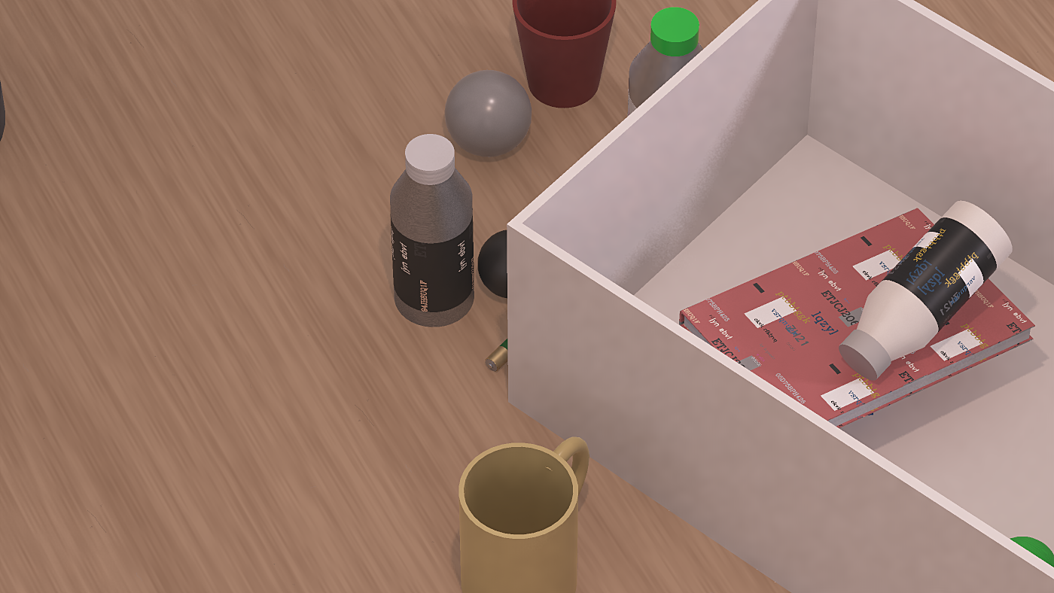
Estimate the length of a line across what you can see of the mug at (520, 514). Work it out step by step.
True span: about 6.8 cm
Endpoints: (459, 514), (577, 514)
Span in pixels = 577 - 459 = 118 px
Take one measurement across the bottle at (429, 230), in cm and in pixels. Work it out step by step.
True span: about 5.0 cm
Endpoints: (391, 231), (472, 229)
Span in pixels = sqrt((472 - 391)^2 + (231 - 229)^2) = 81 px
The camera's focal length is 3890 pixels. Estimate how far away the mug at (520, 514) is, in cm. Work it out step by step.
Distance = focal length * true span / span in pixels = 3890 * 6.8 / 118 = 224.2 cm
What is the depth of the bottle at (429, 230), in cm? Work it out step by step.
Distance = focal length * true span / span in pixels = 3890 * 5.0 / 81 = 240.1 cm
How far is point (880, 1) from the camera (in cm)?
240.6
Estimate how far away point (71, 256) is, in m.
2.485
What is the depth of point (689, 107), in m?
2.379
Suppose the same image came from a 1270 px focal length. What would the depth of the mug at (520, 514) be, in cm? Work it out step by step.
Distance = focal length * true span / span in pixels = 1270 * 6.8 / 118 = 73.2 cm
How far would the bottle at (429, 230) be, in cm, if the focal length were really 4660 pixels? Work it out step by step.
Distance = focal length * true span / span in pixels = 4660 * 5.0 / 81 = 287.7 cm
